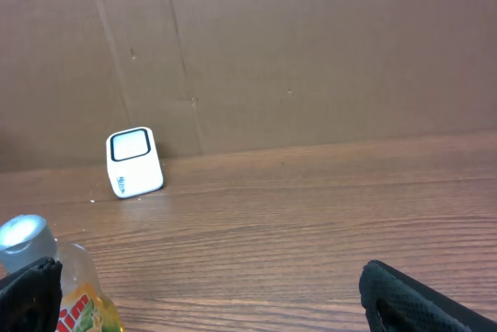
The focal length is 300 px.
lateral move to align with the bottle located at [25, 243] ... Left 117 mm
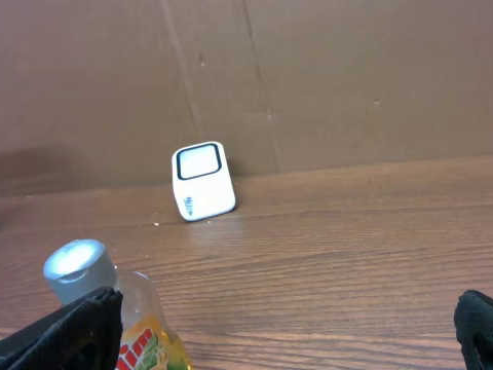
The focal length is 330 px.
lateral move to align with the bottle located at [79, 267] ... Left 118 mm
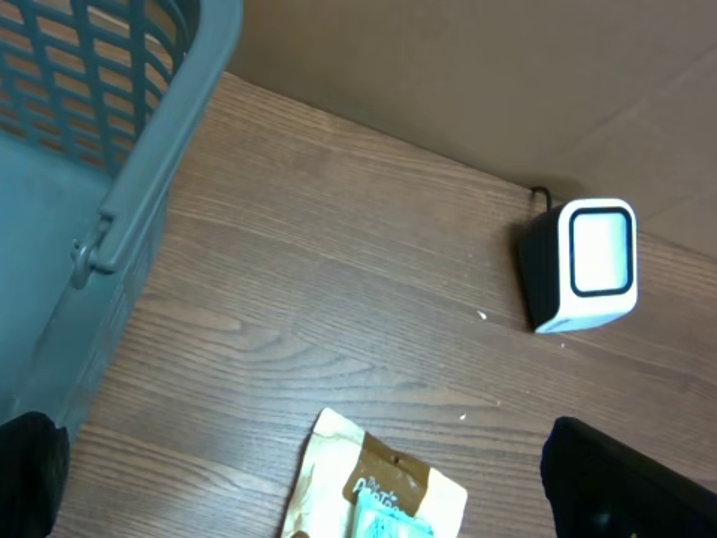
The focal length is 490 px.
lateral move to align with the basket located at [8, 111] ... Left 230 mm
